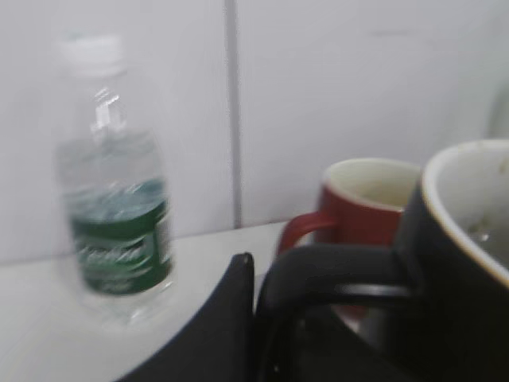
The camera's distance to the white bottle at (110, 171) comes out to 22 cm.
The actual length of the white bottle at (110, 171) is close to 17 cm.
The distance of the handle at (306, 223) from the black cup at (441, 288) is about 17 cm.
